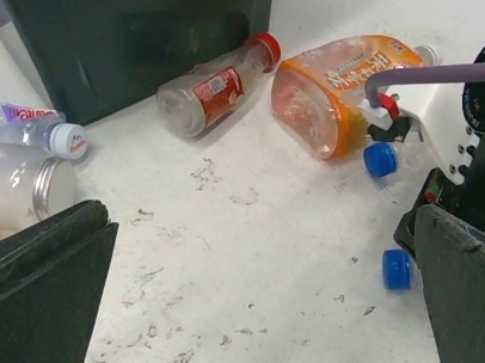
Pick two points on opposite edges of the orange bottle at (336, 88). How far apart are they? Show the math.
Actual size ≈ 14.3 cm
Endpoints: (294, 137), (383, 36)
Apparent size = √((383 − 294)² + (137 − 36)²) = 135 px
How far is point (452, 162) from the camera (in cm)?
32.3
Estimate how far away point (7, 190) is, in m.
0.399
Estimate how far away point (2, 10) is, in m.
0.407
